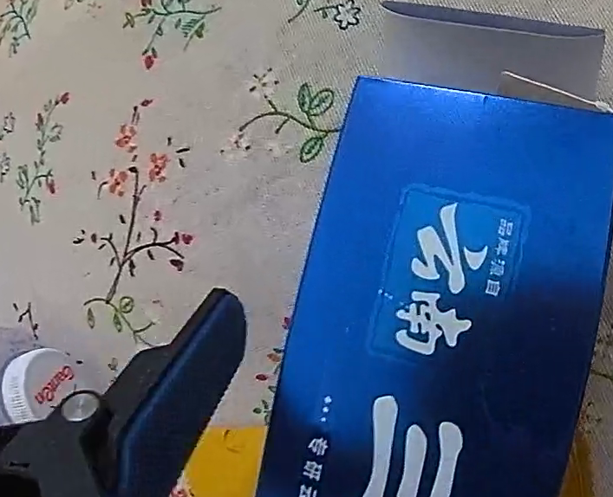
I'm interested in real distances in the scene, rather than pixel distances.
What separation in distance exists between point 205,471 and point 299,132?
0.384ft

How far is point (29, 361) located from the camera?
0.168m

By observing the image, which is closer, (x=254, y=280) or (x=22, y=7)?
(x=254, y=280)

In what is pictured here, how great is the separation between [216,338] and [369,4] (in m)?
0.103

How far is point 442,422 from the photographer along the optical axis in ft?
0.293

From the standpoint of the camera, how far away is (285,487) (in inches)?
3.92

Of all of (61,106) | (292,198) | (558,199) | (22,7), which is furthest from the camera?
(22,7)

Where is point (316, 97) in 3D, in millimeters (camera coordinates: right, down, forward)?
(2, -43, 151)

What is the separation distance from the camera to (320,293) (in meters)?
0.102

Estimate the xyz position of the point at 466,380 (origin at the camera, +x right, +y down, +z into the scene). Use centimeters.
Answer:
(2.7, 2.4, 8.9)

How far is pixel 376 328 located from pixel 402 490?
3.1 centimetres

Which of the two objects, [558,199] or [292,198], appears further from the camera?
[292,198]

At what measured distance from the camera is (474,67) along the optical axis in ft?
0.330

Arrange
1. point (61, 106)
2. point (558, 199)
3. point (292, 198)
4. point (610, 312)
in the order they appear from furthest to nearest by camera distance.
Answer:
point (61, 106), point (292, 198), point (610, 312), point (558, 199)

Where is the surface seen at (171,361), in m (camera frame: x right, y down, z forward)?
(-0.025, 0.021, 0.095)

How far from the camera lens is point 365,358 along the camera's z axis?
0.316 ft

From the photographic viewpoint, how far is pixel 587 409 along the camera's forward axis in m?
0.119

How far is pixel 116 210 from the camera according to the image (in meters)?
0.185

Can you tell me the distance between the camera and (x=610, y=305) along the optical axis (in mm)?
117

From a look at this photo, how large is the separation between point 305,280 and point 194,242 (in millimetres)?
75

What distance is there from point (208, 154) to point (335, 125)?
44 millimetres

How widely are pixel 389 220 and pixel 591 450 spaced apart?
0.084m

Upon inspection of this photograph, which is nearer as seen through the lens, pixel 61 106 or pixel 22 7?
pixel 61 106
